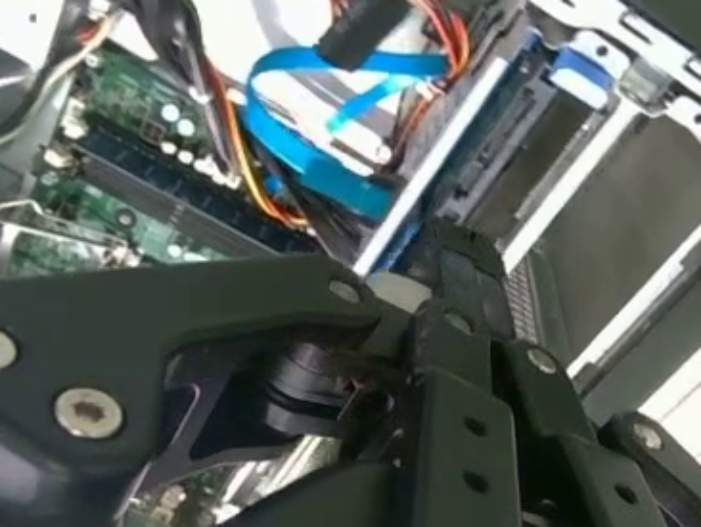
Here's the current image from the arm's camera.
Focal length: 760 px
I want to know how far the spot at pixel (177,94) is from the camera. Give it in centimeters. 38.3 centimeters.
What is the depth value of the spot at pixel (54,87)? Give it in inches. 15.6 inches.
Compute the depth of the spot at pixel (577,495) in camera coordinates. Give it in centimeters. 9.1 centimeters.
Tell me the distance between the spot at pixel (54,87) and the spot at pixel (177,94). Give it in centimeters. 6.5 centimeters.
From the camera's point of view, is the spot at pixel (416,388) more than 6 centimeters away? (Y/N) Y.
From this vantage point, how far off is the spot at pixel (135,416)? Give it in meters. 0.073 meters.
